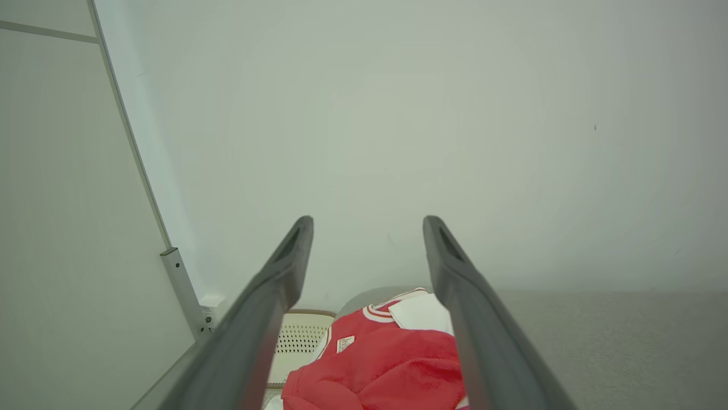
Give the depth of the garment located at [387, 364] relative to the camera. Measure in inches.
10.4 in

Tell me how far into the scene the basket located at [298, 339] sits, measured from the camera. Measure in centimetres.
67.0 cm

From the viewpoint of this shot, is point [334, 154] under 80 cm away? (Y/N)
Y

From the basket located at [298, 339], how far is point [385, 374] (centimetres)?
49.5 cm

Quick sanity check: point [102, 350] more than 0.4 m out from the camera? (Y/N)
Y

